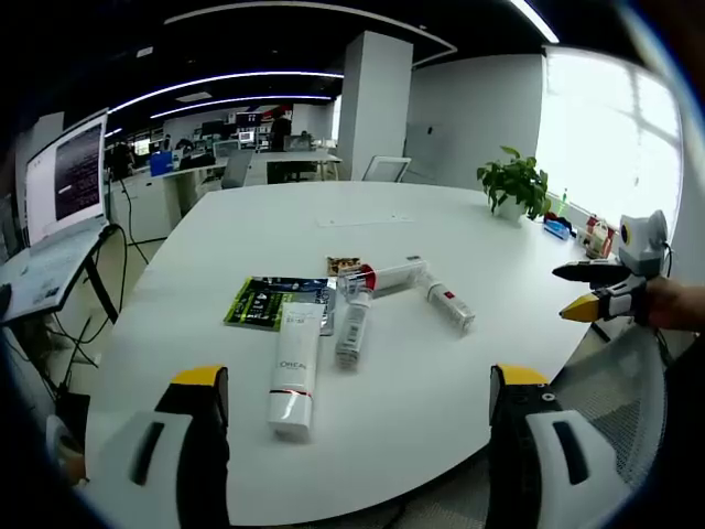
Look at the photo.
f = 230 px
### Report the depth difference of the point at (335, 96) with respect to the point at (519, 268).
456.5 cm.

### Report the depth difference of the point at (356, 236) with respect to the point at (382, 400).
35.4 cm.

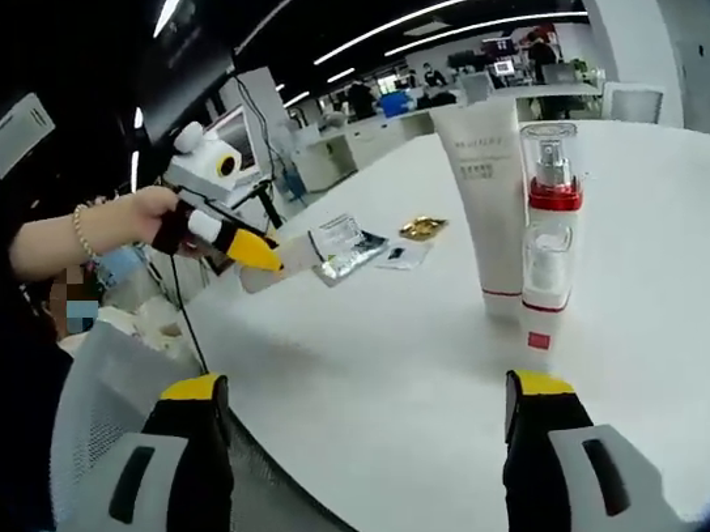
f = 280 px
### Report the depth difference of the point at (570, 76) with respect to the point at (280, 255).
170.5 cm.

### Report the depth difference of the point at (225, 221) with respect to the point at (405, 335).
-3.5 cm.

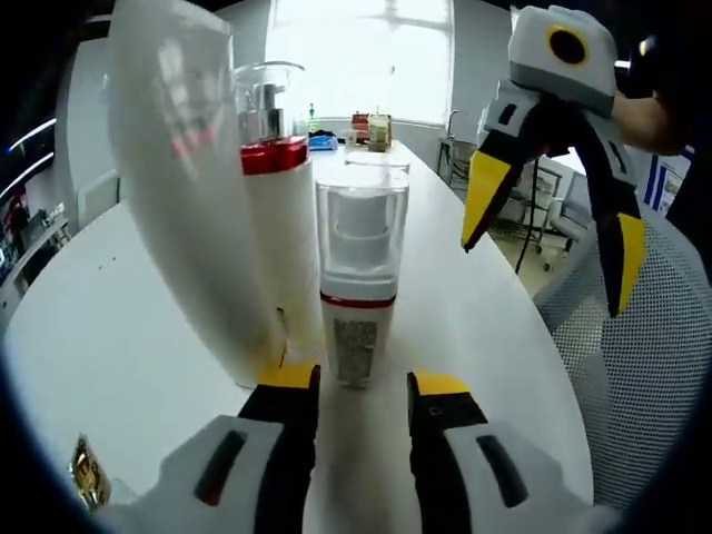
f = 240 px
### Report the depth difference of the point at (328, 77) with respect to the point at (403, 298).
146.4 cm.

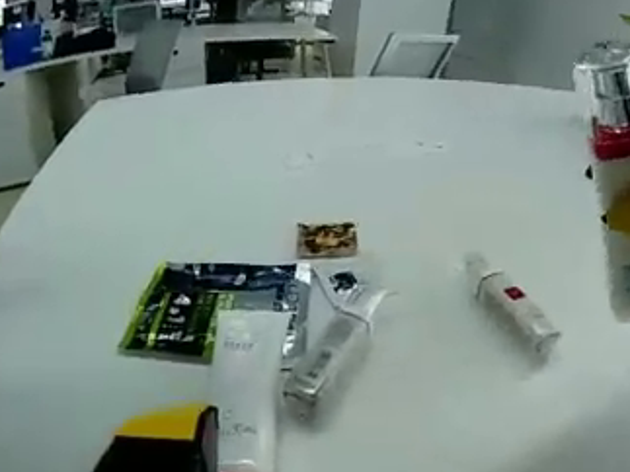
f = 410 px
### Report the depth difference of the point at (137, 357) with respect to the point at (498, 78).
-280.9 cm.

